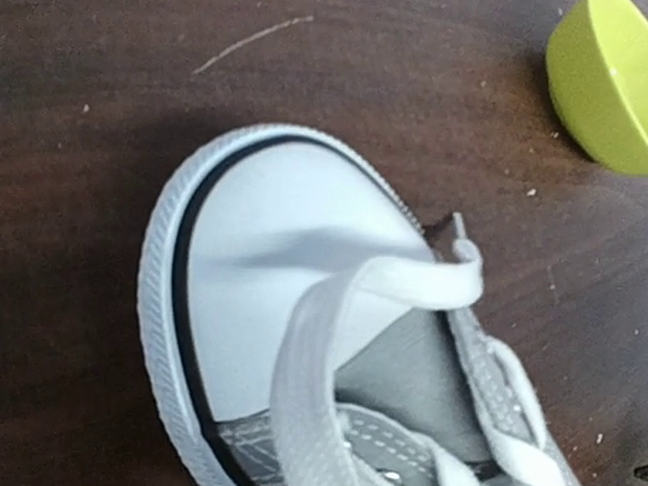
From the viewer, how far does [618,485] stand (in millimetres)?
207

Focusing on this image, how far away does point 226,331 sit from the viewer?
0.097m

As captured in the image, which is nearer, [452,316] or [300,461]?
[300,461]

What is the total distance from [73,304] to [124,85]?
0.067 meters

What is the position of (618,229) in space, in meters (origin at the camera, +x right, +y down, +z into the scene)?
(0.172, -0.012, 0.245)

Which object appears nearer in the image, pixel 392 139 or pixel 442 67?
pixel 392 139

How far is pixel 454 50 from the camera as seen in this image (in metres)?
0.205

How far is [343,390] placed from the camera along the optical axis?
9.8cm

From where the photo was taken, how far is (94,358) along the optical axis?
115 millimetres

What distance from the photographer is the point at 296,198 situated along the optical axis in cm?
10.5

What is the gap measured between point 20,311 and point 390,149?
134 mm

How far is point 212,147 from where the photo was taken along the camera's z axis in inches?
4.12

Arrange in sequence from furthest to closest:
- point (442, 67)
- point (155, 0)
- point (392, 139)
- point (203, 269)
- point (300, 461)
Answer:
point (442, 67)
point (392, 139)
point (155, 0)
point (203, 269)
point (300, 461)

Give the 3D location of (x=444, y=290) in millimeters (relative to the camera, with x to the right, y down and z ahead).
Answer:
(26, 10, 101)

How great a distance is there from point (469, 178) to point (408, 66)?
53 millimetres

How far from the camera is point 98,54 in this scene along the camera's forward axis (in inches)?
5.20

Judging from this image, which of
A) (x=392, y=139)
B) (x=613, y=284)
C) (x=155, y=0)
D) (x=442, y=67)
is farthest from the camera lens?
(x=613, y=284)

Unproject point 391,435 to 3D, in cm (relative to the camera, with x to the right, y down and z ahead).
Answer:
(1.4, 4.1, 9.6)

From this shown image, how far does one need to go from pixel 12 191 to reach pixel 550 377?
0.713 ft

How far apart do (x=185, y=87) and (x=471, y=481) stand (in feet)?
0.450

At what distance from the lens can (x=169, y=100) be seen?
0.459 feet

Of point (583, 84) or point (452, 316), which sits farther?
point (583, 84)

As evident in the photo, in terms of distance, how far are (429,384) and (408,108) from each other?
0.117 meters
